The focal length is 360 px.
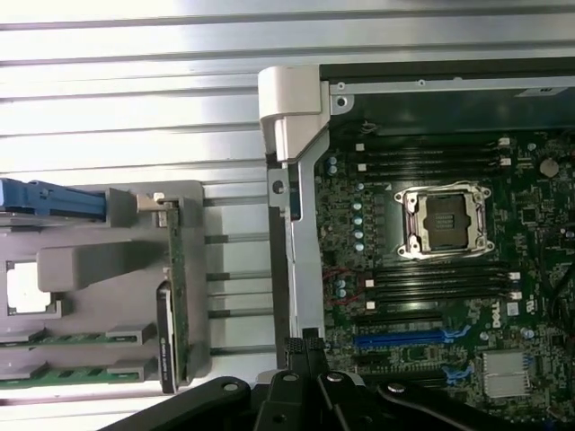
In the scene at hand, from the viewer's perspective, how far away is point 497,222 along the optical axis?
1.201 feet

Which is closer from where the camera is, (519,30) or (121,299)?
(121,299)

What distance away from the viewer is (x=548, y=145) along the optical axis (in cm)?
36.9

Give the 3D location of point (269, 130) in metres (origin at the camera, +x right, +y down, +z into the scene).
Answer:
(-0.012, -0.061, 0.243)

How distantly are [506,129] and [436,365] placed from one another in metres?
0.254

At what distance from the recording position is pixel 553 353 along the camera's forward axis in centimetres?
36.4

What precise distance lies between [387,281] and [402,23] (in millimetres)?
284

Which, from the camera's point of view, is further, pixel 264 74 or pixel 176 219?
pixel 176 219

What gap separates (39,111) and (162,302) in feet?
0.855

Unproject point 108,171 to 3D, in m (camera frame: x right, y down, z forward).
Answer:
(-0.192, -0.052, 0.378)

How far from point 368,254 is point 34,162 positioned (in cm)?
36.8

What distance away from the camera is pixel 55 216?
270 millimetres

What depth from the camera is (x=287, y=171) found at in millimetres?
228

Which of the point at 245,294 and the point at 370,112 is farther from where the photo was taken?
the point at 245,294

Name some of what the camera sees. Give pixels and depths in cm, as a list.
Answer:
- square processor chip [22,287]: 35.1 cm
- open processor socket [446,222]: 36.2 cm
- upright card [175,270]: 30.7 cm

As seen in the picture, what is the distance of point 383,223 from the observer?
0.358 meters

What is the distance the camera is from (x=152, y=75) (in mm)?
382

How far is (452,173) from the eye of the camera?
363mm
